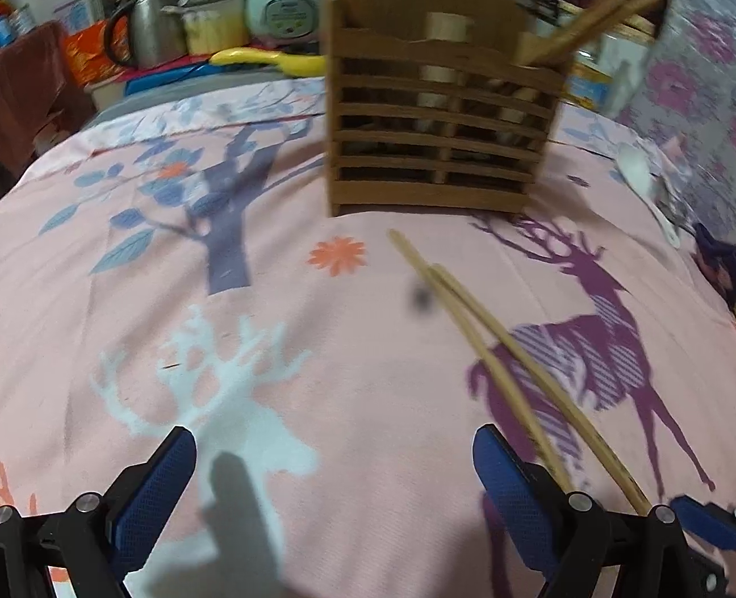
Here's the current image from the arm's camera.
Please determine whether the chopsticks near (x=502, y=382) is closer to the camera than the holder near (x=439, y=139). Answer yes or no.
yes

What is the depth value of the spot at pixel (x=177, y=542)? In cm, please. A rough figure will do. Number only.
9

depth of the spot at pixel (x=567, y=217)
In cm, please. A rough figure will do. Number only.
25

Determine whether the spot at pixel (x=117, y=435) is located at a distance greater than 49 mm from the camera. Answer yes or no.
yes

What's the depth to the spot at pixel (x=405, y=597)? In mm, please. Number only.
89

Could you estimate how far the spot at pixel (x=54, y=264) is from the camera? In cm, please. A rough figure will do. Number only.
16

